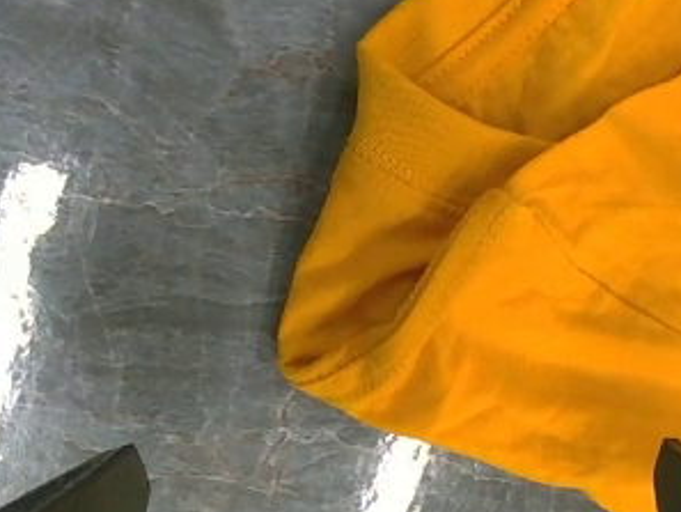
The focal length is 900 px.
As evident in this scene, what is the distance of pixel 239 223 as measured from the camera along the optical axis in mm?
211

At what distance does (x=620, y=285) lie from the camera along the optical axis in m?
0.218

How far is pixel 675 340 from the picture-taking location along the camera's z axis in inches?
8.68

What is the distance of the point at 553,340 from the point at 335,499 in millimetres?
66

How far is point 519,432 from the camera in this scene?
0.210m

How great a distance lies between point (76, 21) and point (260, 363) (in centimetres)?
8.5

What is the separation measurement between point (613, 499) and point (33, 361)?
0.143 meters

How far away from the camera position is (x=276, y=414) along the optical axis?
0.216 meters

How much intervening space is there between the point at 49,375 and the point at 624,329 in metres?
0.137

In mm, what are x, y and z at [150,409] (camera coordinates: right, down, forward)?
(-44, 36, 211)

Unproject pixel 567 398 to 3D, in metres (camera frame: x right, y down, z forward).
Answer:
(0.055, 0.035, 0.214)

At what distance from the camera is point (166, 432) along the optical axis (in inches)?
8.33

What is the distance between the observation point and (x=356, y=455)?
220mm

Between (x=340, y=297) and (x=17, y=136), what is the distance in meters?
0.078

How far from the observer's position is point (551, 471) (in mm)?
211

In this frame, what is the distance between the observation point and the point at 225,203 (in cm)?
21.0

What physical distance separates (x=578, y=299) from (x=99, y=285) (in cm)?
11.2

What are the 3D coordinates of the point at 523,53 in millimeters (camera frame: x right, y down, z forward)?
(43, -47, 214)
